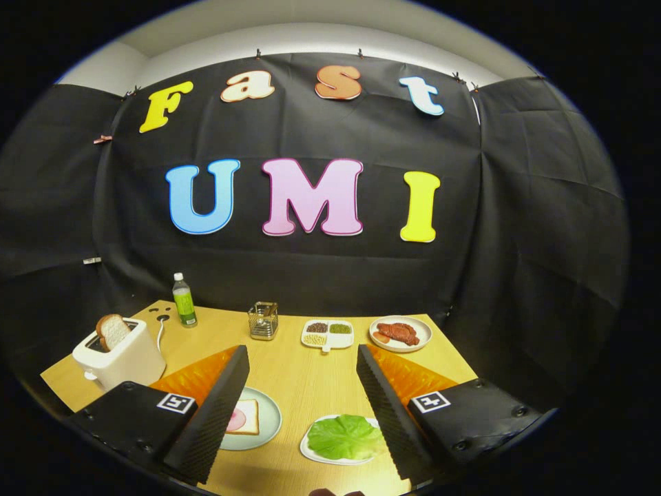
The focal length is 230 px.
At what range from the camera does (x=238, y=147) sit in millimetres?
737

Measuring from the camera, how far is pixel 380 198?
79.6 cm

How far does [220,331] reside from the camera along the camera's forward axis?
0.64 metres

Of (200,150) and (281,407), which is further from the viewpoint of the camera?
(200,150)

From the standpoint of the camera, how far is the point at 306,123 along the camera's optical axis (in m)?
0.74

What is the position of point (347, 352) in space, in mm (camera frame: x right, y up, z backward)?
(53, -330, -565)

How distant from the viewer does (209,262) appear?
797mm

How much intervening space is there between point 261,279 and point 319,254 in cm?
24.4

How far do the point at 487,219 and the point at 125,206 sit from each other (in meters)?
1.67

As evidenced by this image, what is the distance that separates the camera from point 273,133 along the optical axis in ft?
2.42

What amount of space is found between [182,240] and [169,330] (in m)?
0.42

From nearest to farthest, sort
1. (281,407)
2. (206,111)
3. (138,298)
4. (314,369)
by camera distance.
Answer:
(281,407) < (314,369) < (206,111) < (138,298)

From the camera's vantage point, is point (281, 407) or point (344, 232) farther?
point (344, 232)

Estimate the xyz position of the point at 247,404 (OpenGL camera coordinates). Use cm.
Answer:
(-15.3, -35.2, -31.7)

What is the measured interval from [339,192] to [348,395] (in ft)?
2.32

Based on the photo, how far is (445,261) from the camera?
85.5 cm

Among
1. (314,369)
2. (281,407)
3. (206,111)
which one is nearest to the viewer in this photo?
(281,407)

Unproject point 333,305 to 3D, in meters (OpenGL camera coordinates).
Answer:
(0.015, -0.252, -0.842)

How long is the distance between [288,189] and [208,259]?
0.44m

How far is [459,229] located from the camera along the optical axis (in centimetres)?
84.1

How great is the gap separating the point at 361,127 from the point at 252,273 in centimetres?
77.7

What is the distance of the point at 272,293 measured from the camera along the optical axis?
2.705ft

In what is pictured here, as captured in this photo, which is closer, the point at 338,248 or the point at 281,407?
the point at 281,407
